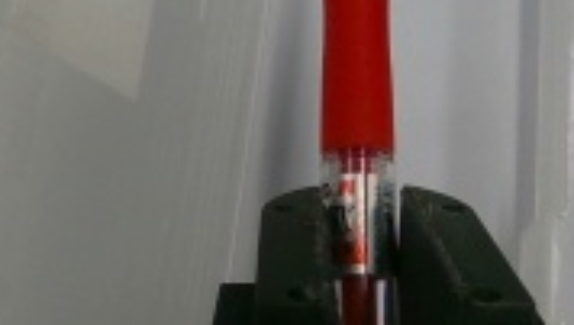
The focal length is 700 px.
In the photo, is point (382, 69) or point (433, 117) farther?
point (433, 117)

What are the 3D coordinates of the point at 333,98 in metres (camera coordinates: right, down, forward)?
(0.006, -0.009, 0.095)

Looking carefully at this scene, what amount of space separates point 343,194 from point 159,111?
0.093 meters

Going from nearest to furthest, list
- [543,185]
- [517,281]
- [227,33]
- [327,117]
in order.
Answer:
[517,281] < [327,117] < [543,185] < [227,33]

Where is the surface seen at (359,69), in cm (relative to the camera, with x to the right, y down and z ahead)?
(1.0, -1.2, 9.4)

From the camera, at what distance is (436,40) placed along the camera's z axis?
0.564 ft

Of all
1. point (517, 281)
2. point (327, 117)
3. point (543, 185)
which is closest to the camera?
point (517, 281)

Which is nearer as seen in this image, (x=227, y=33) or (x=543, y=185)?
(x=543, y=185)

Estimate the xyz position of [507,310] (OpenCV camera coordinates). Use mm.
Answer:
(23, 15, 70)

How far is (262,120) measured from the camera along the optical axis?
17.0 centimetres

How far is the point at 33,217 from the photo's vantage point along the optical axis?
16.7 cm

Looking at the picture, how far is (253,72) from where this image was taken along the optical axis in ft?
0.573

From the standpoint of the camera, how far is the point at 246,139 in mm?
169

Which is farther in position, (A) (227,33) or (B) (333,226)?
(A) (227,33)

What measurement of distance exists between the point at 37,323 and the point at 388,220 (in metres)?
0.103

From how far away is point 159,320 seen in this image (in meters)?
0.158

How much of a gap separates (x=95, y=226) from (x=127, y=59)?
4.2 centimetres

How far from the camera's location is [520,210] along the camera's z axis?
0.157m

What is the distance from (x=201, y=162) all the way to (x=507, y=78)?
2.98 inches

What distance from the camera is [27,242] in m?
0.166

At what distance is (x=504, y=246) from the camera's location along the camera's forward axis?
0.155 metres

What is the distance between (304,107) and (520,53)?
0.054 m

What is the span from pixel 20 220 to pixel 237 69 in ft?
0.207
